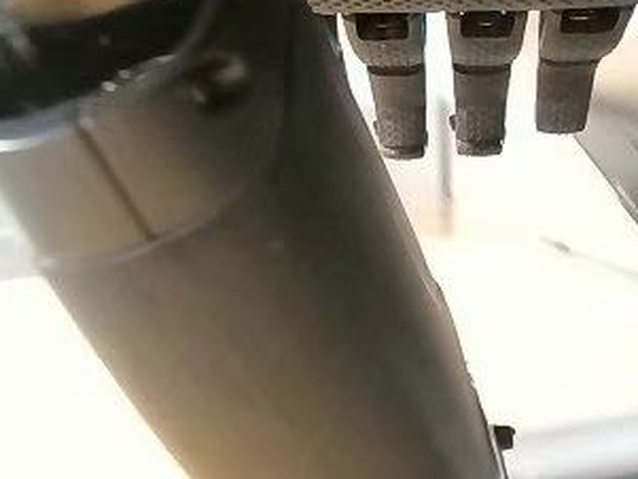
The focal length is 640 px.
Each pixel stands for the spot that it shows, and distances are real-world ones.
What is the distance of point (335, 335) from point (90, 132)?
28 millimetres

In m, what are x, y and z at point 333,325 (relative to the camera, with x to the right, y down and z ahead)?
(0.002, 0.009, 0.064)

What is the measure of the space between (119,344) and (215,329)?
14 millimetres

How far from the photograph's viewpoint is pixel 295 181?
6.1 centimetres

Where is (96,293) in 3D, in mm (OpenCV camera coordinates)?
(-22, 6, 68)

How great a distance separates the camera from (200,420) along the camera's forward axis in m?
0.072

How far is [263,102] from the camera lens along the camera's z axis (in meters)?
0.057

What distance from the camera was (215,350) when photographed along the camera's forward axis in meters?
0.065

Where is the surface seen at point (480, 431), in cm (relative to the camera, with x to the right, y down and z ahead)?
(2.3, 2.7, 8.7)

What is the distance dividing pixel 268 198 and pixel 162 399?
2.8cm

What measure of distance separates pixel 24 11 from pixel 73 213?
0.017 m

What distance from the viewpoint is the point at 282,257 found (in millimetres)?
61

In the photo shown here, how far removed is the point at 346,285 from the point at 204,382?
0.058 feet

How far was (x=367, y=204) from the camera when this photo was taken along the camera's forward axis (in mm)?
69

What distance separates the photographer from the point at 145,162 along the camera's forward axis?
0.056 m

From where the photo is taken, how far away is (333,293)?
0.209ft

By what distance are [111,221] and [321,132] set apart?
2.0 cm

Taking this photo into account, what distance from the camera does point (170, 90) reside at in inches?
2.11
